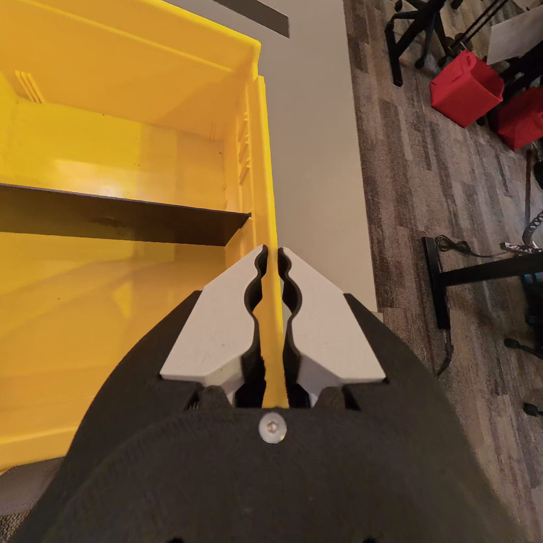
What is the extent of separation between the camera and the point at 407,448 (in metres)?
0.047

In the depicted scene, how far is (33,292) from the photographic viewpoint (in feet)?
0.574

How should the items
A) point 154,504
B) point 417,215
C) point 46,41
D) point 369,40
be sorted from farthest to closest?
point 369,40, point 417,215, point 46,41, point 154,504

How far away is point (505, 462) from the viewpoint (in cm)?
126.2

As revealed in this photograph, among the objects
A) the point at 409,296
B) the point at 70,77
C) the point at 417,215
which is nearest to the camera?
the point at 70,77

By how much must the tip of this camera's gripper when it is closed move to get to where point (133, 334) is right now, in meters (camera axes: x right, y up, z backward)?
(-0.117, -0.068, -0.040)

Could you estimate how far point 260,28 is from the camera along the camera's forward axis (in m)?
0.342

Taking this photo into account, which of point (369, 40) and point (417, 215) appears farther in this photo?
point (369, 40)

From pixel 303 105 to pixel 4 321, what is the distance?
0.408 m

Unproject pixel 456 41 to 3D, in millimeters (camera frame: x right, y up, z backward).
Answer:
(1779, 2207, -2186)

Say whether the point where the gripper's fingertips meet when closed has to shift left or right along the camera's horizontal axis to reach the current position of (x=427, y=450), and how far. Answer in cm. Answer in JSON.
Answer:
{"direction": "right", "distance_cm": 3.3}

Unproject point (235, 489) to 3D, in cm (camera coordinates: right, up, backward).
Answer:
(-0.6, -3.9, -4.1)

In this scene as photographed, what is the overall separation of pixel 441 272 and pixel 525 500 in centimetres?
130.9

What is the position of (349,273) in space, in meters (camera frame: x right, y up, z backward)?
(0.101, -0.003, -0.294)

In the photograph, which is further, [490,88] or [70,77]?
[490,88]

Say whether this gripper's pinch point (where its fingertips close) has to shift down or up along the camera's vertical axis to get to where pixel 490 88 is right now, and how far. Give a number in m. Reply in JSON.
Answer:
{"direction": "up", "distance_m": 1.439}

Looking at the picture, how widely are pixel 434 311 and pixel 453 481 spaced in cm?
158.2

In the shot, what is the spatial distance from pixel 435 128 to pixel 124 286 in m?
2.438

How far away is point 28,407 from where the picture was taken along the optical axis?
0.160 metres

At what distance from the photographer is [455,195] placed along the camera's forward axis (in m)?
1.687

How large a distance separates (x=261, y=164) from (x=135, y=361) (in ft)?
0.483

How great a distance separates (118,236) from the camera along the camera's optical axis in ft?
0.649

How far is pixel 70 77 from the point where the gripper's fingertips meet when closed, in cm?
23.0

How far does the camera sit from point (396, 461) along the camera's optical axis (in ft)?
0.148

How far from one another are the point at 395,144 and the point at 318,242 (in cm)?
171.4

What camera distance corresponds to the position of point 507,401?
1.381 m

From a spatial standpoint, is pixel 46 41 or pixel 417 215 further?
pixel 417 215
